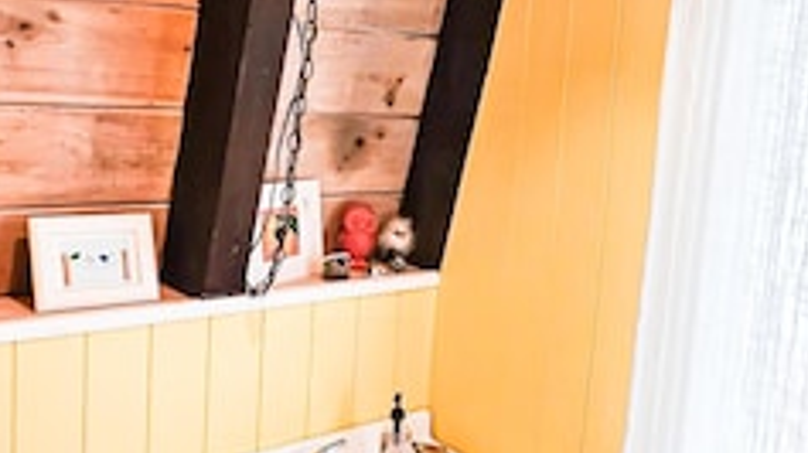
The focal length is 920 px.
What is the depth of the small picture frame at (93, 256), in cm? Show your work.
Opposite edges: (27, 263), (158, 264)
Real size ≈ 23.3 cm
Apparent size = √((158 − 27)² + (264 − 263)²) = 131 px
Depth = focal length × real size / apparent size = 920 × 23.3 / 131 = 163.6 cm
